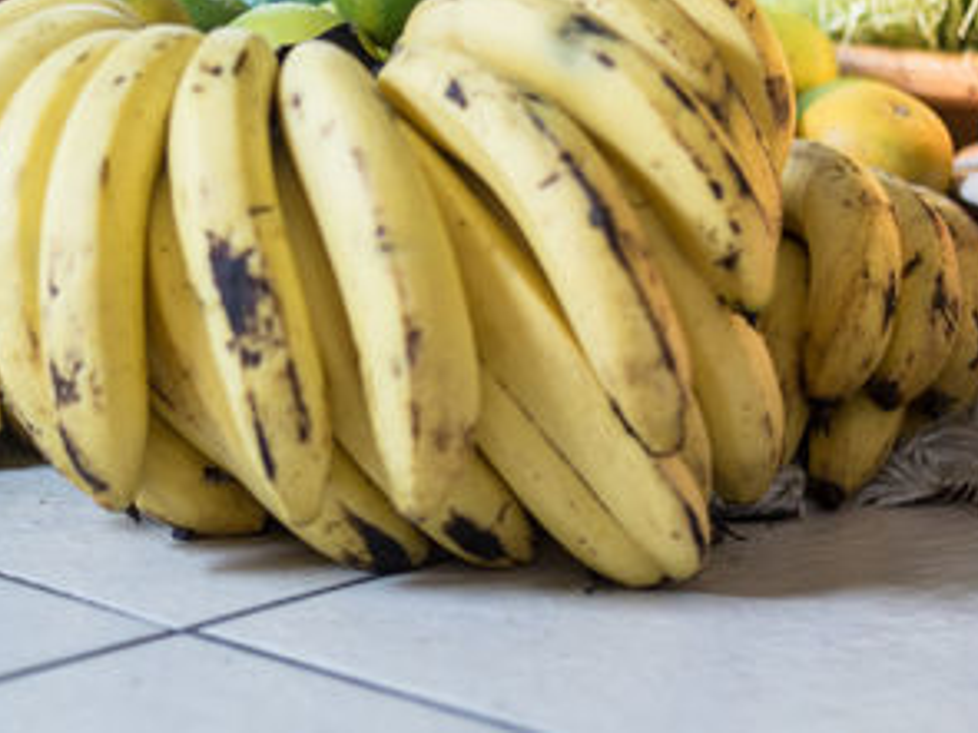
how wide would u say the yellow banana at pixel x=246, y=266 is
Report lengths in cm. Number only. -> 3.3
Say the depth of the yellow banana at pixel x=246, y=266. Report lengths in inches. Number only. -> 33.3
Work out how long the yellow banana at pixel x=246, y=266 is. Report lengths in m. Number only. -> 0.155
